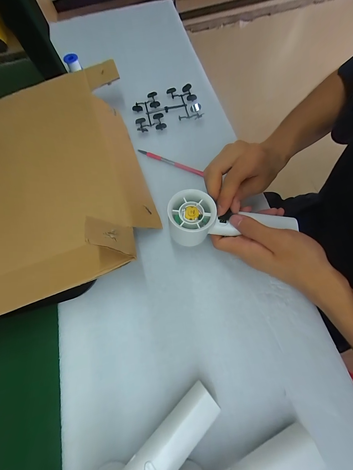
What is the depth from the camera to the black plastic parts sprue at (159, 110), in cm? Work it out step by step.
Edges: (135, 123), (200, 104)
True span across the view: about 13.1 cm
Apparent span = sqrt((200 - 135)^2 + (123 - 104)^2) = 68 px
Focal length: about 190 px
Distance from the camera = focal length * true span / apparent span = 190 * 13.1 / 68 = 36.6 cm
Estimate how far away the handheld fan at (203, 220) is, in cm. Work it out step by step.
Edges: (172, 238), (296, 219)
True span across the view: about 16.4 cm
Apparent span = sqrt((296 - 172)^2 + (238 - 219)^2) = 125 px
Distance from the camera = focal length * true span / apparent span = 190 * 16.4 / 125 = 24.9 cm
